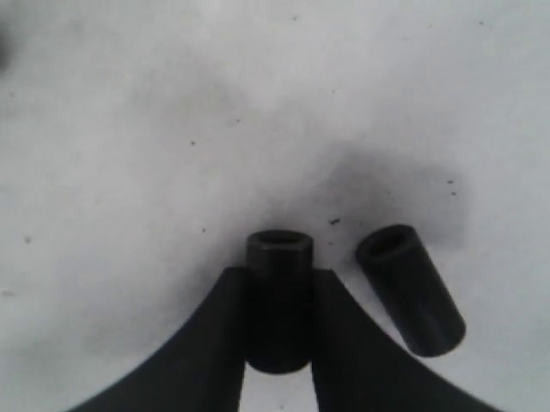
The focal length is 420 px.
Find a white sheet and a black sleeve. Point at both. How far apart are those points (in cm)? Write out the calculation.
White sheet: at (130, 129), depth ≈ 10.4 cm
Black sleeve: at (279, 256), depth ≈ 10.0 cm
Difference across the image ≈ 4.7 cm
Depth difference = 10.4 − 10.0 = 0.4 cm
Distance = √(difference across the image² + depth difference²) = √(4.7² + 0.4²) = 4.7 cm
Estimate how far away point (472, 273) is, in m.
0.13
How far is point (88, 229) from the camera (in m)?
0.11
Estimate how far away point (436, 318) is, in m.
0.11
